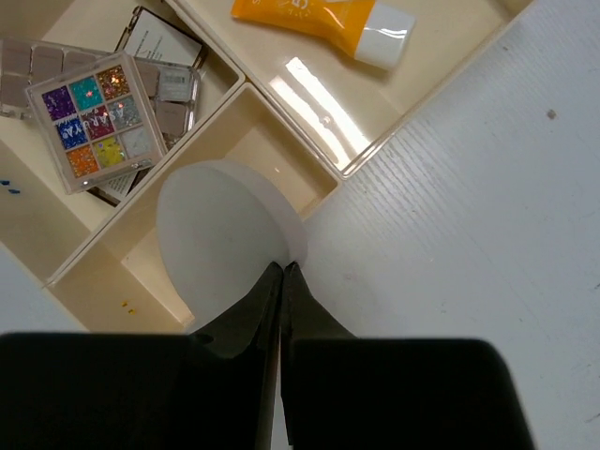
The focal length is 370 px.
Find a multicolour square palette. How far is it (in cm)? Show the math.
Position in the image: (92, 112)
Edges: (77, 70), (118, 175)
Apparent size = sqrt((118 - 77)^2 + (175 - 70)^2) = 113 px
True size ≈ 6.9 cm
Depth = focal length * true size / apparent size = 370 * 6.9 / 113 = 22.6 cm
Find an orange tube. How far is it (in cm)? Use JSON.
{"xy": [369, 30], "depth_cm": 21.8}
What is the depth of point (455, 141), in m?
0.26
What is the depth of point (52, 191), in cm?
27.3
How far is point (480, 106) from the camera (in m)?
0.25
